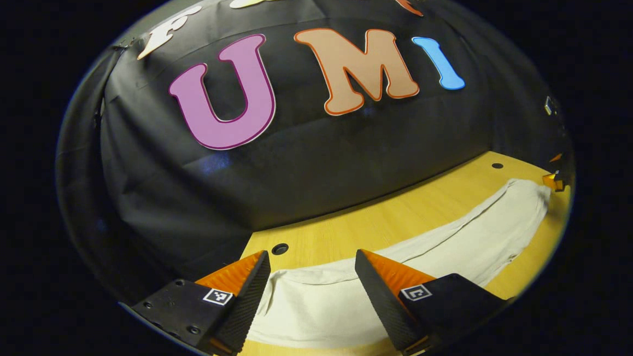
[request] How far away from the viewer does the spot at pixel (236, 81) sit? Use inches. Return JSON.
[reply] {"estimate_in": 13.1}
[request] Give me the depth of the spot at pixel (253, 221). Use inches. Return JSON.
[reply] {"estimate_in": 20.7}
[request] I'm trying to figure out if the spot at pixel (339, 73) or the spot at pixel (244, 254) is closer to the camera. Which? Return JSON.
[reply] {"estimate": "spot at pixel (339, 73)"}
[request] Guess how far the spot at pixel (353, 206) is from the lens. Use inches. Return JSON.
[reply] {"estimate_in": 21.7}
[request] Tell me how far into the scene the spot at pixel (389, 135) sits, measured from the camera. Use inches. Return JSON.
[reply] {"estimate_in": 17.4}
